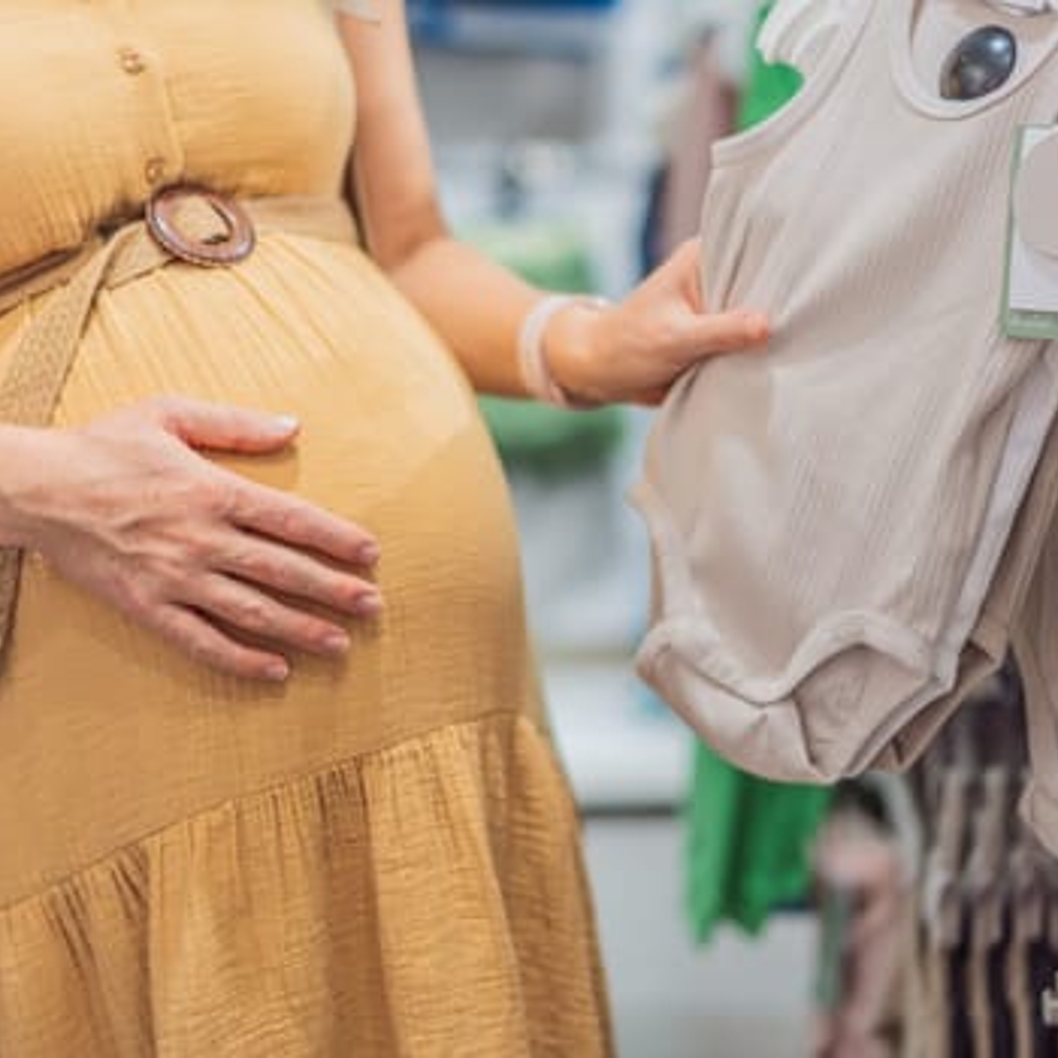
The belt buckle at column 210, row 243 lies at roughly 1.41 m from the camera.
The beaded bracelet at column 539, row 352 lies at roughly 1.55 m from the camera.
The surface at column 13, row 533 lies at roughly 1.33 m from the camera.
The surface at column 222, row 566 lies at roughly 1.34 m from the camera.
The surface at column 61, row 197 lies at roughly 1.37 m from the camera.
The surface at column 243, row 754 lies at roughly 1.36 m from the camera.
